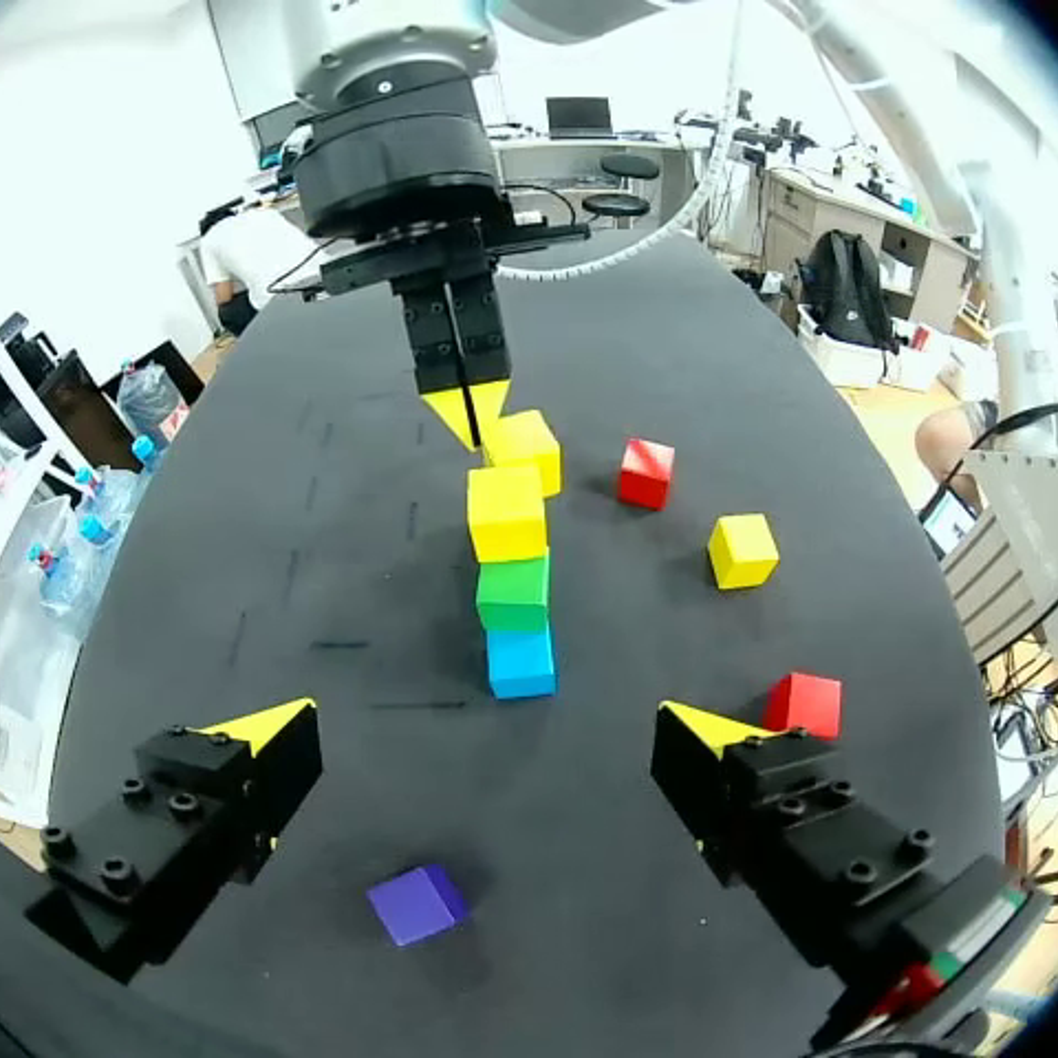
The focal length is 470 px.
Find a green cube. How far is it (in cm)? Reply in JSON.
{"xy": [514, 589], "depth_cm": 19.5}
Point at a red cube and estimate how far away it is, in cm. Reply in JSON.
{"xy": [646, 468], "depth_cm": 26.2}
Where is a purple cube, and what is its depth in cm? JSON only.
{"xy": [422, 904], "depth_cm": 14.7}
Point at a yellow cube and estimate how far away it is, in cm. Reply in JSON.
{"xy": [743, 556], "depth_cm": 21.8}
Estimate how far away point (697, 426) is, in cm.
31.9
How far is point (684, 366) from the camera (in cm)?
36.4
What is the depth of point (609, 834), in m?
0.179
